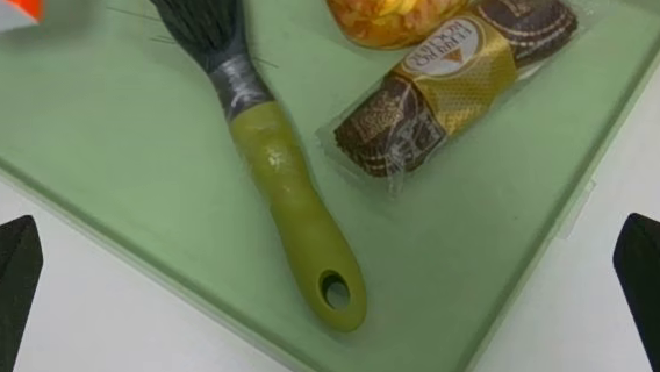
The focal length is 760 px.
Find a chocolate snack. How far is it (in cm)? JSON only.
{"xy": [422, 106], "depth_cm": 32.8}
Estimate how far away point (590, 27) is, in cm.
34.7
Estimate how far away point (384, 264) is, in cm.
34.5
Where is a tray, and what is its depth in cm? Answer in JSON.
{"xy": [71, 100], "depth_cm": 41.3}
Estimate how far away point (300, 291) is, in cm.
35.2
